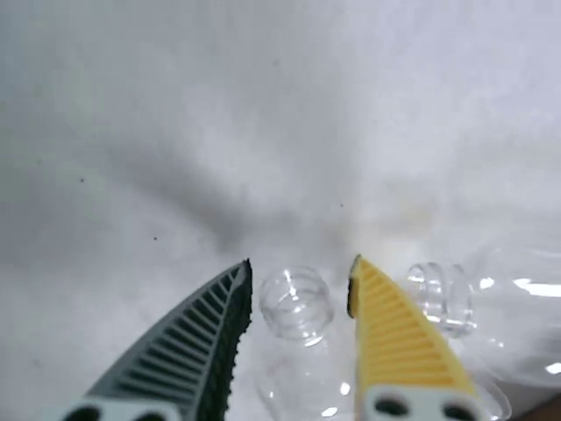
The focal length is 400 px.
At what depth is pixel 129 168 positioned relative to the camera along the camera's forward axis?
122mm

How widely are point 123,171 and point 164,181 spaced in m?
0.013

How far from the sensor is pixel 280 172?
0.119 m

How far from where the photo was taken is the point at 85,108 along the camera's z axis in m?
0.111

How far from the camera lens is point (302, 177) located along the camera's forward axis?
0.121 meters

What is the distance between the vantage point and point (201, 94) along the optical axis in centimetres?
10.7

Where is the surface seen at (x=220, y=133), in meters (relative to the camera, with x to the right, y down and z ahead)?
(-0.014, -0.020, 0.112)

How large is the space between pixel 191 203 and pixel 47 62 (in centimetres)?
5.5

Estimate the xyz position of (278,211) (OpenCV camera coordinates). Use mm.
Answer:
(2, 2, 129)

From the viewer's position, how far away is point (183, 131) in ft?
0.373

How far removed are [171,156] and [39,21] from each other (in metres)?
0.046

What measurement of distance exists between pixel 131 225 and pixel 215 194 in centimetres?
3.3

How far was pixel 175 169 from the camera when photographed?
0.399 ft

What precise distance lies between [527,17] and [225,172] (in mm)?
85

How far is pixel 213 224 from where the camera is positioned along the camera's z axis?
134 millimetres

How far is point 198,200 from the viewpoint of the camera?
0.420 feet

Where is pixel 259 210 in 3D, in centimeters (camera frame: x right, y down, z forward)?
(-0.4, 0.1, 12.9)
